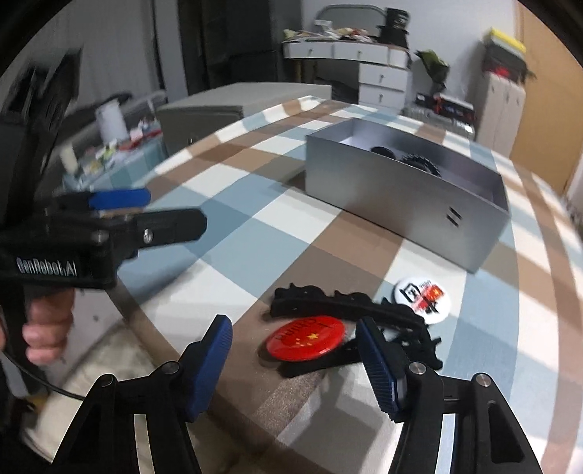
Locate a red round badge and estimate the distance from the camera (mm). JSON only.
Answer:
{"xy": [306, 338], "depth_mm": 112}

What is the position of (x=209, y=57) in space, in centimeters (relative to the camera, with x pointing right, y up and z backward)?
(-83.6, 185.0, -185.2)

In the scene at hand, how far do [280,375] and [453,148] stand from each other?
494mm

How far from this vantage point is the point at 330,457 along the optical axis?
79 mm

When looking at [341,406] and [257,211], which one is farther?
[257,211]

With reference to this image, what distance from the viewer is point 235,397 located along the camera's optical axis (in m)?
0.10

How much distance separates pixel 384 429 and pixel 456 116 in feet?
5.03

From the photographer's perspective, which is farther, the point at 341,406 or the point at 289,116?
the point at 289,116

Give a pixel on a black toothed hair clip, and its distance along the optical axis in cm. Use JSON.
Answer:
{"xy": [351, 304], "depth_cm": 13.4}

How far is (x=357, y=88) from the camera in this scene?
68.25 inches

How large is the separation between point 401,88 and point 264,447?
5.935 feet

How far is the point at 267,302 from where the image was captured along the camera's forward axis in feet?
0.50

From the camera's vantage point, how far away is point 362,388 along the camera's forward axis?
0.351 feet

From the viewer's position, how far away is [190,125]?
21.11 inches

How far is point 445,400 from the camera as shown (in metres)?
0.05

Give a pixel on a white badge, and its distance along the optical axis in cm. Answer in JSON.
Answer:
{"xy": [421, 294], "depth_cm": 14.2}

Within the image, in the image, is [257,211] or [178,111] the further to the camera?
[178,111]

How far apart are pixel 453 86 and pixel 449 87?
0.133 ft

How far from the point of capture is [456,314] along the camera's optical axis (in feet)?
0.44

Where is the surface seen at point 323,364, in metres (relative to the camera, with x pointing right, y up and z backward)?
(0.017, -0.066, -0.113)
